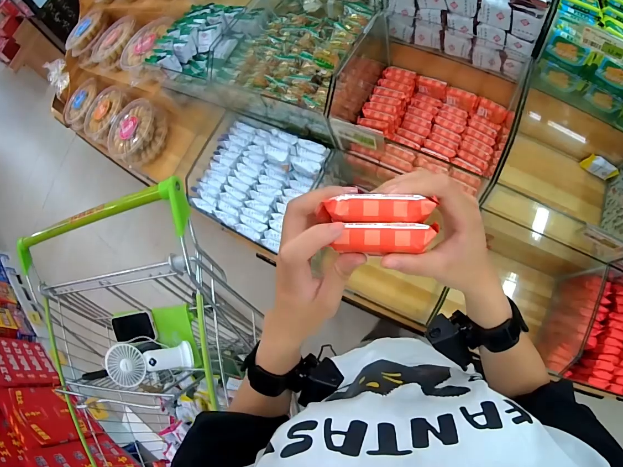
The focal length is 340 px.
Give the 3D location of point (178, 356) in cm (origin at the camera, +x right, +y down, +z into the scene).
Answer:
(-29.4, 26.2, 65.5)

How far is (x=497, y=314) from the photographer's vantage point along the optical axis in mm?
271

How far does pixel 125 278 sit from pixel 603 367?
98.4 cm

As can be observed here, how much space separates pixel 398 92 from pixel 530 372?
0.57 metres

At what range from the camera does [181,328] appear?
0.72 meters

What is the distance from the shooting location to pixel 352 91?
0.61 meters

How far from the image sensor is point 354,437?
0.22 metres

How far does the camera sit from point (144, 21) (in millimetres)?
970

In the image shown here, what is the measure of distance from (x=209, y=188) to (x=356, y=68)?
1.372 feet

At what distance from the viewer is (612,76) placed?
0.34 meters

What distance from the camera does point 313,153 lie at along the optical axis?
25.55 inches

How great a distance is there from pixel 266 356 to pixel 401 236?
0.581 feet

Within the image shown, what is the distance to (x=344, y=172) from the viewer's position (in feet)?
2.30

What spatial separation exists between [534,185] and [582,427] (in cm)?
53.5

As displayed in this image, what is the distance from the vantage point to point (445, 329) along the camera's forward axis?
30.1cm

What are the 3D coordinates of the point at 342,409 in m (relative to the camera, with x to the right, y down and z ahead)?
(0.020, 0.148, 0.259)

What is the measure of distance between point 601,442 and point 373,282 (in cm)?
67.2

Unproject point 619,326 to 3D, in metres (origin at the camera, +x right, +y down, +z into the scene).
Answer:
(0.625, 0.217, 0.471)
